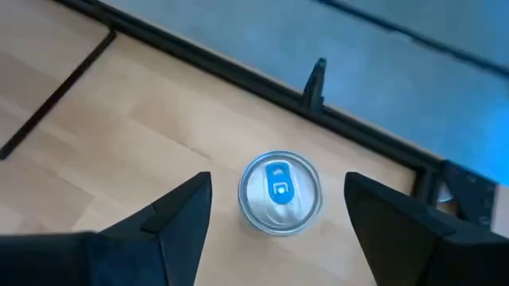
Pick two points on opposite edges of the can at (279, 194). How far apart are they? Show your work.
Real span ≈ 5.3 cm
Edges: (279, 151), (279, 235)
Span in the image = 235 − 151 = 84 px
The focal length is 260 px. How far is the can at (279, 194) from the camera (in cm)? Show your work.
Distance = focal length × real span ÷ span in the image = 260 × 5.3 ÷ 84 = 16.4 cm
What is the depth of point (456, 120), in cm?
115.8
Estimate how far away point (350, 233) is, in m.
0.279
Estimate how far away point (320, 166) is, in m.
0.304
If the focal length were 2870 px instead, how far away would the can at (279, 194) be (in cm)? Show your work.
Distance = focal length × real span ÷ span in the image = 2870 × 5.3 ÷ 84 = 181.1 cm
